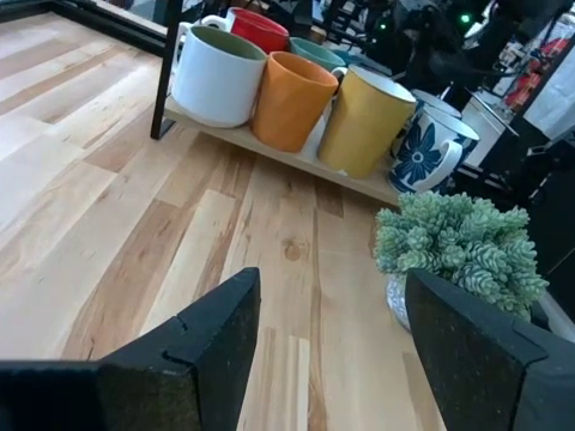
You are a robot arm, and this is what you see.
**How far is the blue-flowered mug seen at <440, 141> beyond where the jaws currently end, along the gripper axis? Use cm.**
38.1

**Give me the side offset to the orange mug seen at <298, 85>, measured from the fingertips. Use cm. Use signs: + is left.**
+1.6

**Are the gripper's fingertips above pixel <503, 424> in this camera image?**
Yes.

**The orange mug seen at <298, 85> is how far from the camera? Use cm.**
43.1

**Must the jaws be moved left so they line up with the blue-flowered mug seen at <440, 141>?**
No.

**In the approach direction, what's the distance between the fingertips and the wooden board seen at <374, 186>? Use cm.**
40.9

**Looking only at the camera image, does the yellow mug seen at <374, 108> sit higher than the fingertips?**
Yes.

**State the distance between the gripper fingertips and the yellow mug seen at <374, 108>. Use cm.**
37.5

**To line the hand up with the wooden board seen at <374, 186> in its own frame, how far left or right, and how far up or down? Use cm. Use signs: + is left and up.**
-8.4, -8.1

